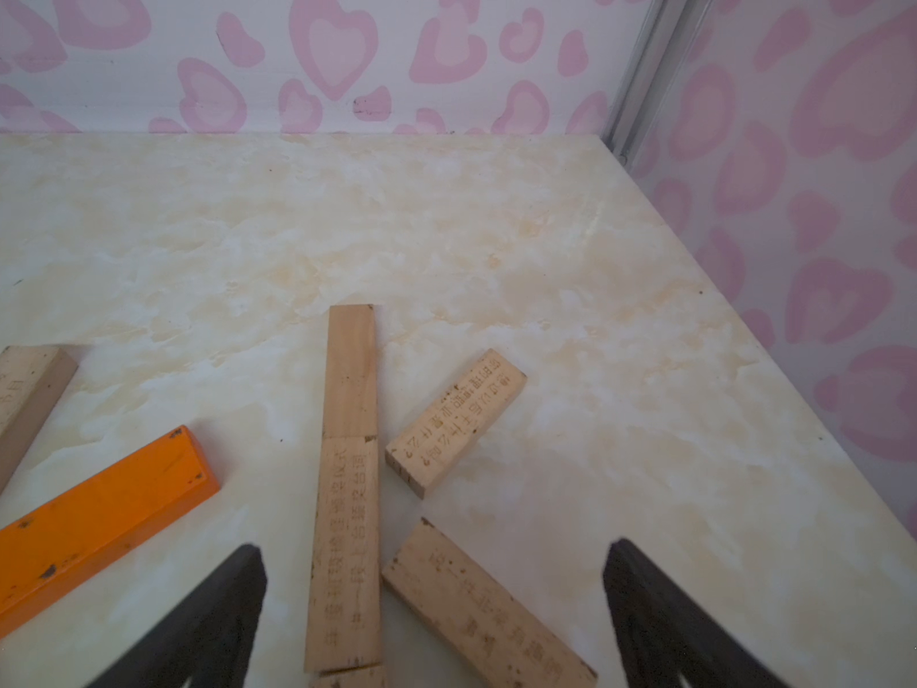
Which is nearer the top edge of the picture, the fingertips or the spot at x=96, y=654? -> The fingertips are nearer the top of the picture than the spot at x=96, y=654.
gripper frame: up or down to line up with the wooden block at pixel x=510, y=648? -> The gripper should go down.
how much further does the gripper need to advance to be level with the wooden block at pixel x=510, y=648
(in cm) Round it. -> Approx. 1 centimetre.
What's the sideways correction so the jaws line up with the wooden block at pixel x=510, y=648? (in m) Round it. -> 0.03 metres to the right.
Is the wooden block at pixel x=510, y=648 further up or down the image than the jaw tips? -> The wooden block at pixel x=510, y=648 is further down in the image.
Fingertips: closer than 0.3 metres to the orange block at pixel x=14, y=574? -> Yes.
